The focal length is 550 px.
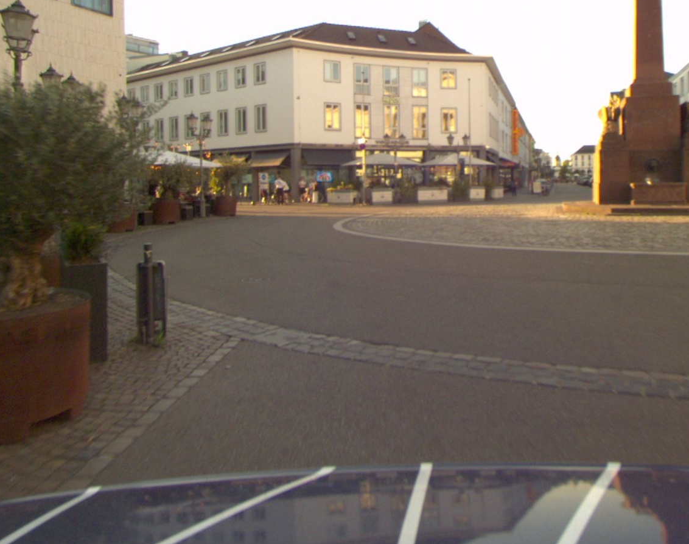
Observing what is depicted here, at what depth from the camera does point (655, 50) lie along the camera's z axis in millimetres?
16399

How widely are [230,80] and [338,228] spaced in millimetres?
29636

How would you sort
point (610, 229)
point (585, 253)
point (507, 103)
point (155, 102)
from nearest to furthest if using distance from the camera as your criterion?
point (585, 253) → point (610, 229) → point (155, 102) → point (507, 103)

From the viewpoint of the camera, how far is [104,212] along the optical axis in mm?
4241

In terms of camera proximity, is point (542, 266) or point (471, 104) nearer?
point (542, 266)

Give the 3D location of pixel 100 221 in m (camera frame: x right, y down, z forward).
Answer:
(-1.66, -0.38, 4.17)

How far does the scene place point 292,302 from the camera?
305 inches

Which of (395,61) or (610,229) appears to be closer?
(610,229)

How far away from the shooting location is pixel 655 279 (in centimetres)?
756

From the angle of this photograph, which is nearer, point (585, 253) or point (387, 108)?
point (585, 253)

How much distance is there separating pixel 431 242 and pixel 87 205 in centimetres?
1028

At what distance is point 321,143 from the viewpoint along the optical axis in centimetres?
3963

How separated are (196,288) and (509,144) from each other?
2374 inches

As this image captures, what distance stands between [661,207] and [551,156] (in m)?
37.6

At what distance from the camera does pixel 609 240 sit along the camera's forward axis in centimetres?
1164

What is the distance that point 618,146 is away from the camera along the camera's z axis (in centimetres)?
1672

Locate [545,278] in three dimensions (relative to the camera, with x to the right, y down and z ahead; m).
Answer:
(3.11, 0.11, 8.25)

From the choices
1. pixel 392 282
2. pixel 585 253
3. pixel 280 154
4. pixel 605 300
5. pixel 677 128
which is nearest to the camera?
pixel 605 300

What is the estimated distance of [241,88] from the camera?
4202 cm

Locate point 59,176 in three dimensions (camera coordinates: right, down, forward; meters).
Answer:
(-1.70, -0.60, 3.64)

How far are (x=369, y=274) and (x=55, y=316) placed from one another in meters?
5.46

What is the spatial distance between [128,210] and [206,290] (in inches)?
193

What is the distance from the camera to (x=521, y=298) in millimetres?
7186
